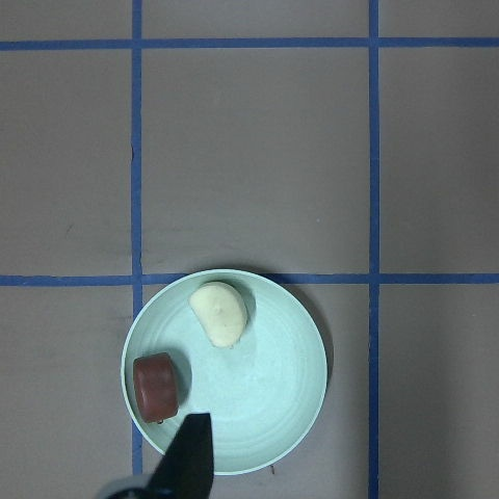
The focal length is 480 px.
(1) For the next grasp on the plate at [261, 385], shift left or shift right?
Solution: Left for the plate at [261, 385].
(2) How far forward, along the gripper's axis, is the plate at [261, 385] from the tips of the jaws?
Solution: 31.7 centimeters forward.
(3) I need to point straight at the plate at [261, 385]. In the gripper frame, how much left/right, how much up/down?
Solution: The gripper should go 7.1 centimeters left and 11.2 centimeters down.
